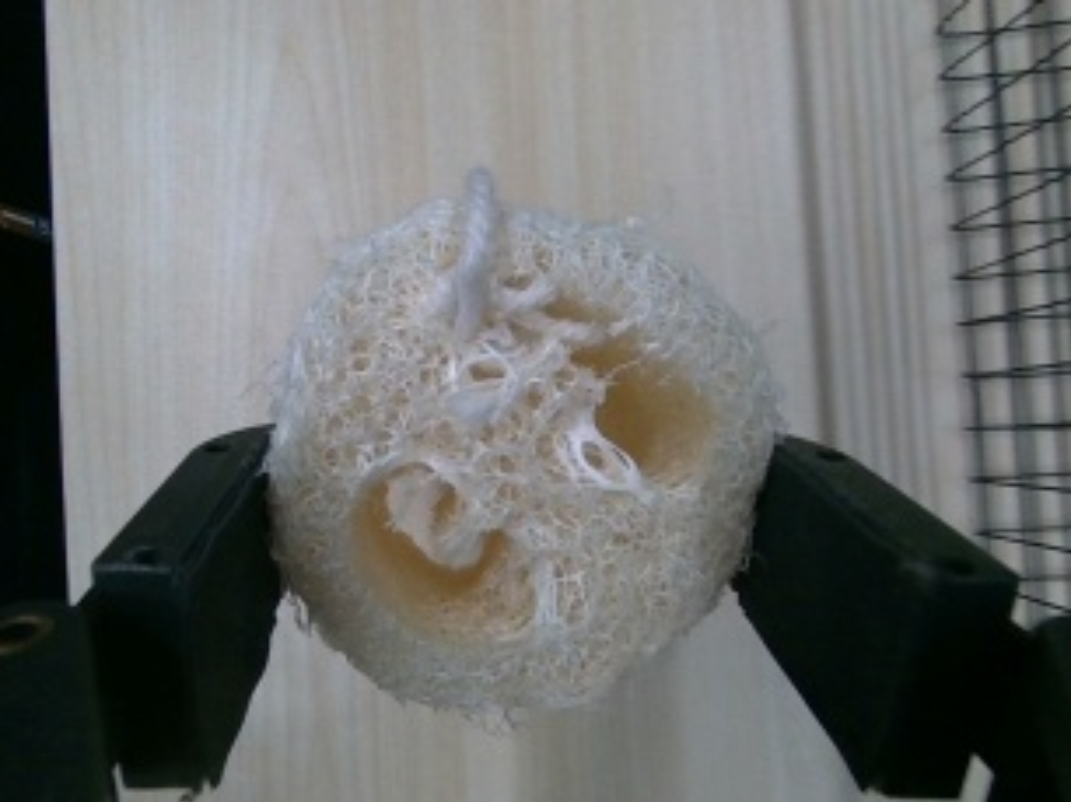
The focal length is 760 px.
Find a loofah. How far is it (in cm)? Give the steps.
Pixel: (526, 397)
Opposite edges: (428, 703), (593, 230)
Apparent span = √((593 − 428)² + (703 − 230)²) = 501 px
Physical span ≈ 5.2 cm
Distance from the camera = focal length × physical span / apparent span = 760 × 5.2 / 501 = 7.9 cm
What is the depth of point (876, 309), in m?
0.20
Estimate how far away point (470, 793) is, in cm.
20.4
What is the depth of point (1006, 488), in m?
0.20
